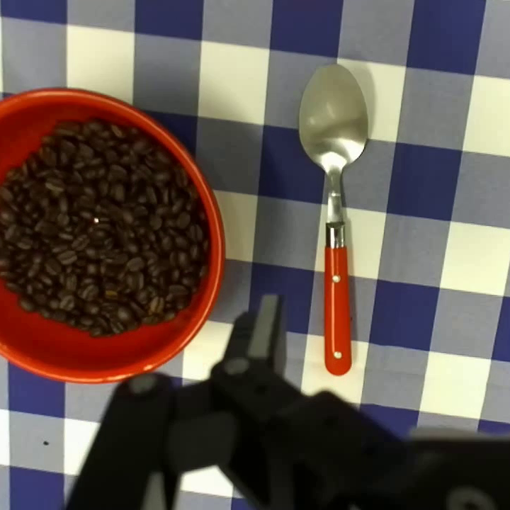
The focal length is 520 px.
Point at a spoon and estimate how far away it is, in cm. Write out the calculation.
Location: (331, 110)
Edge pixels: (333, 64), (333, 374)
Size in pixels = 374 − 64 = 310 px
True size ≈ 18.9 cm
Distance from the camera = focal length × true size / size in pixels = 520 × 18.9 / 310 = 31.7 cm
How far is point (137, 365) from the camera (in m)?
0.29
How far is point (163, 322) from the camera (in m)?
0.32
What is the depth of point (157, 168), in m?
0.31
